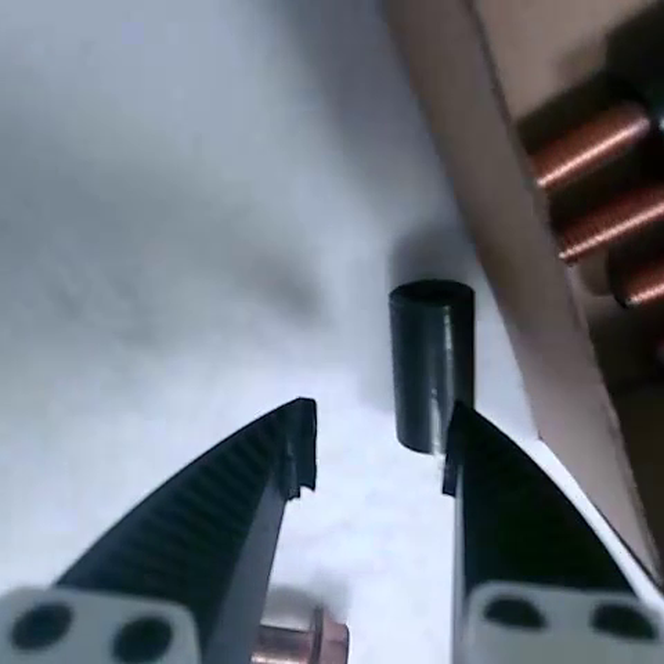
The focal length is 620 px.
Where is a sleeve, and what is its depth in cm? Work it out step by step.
Location: (433, 365)
Opposite edges: (432, 280), (432, 453)
Apparent span = 453 − 280 = 173 px
Actual span ≈ 3.9 cm
Depth = focal length × actual span ÷ apparent span = 620 × 3.9 ÷ 173 = 14.0 cm
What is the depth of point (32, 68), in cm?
12.2
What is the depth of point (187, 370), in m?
0.144
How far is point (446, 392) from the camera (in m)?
0.133
